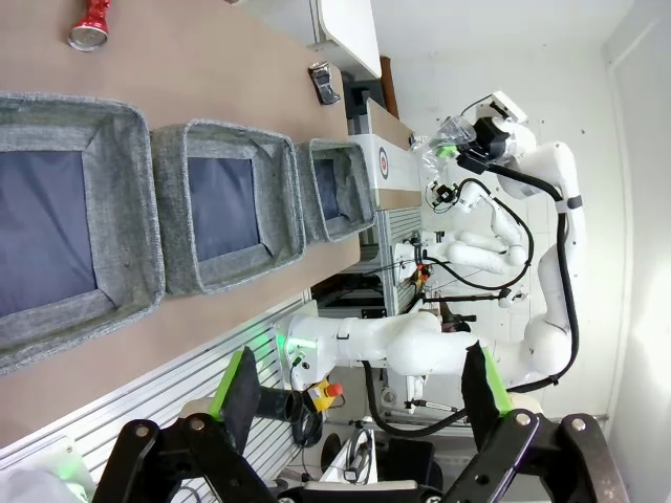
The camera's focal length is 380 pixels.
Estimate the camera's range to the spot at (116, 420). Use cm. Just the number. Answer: 50.9
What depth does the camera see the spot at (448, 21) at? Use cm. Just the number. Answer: 259.9
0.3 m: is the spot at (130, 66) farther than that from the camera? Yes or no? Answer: Yes
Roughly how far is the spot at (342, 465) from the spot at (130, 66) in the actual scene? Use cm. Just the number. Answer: 113.5
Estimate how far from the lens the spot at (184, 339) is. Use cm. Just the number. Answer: 50.5
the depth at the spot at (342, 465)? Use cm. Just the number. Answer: 104.8
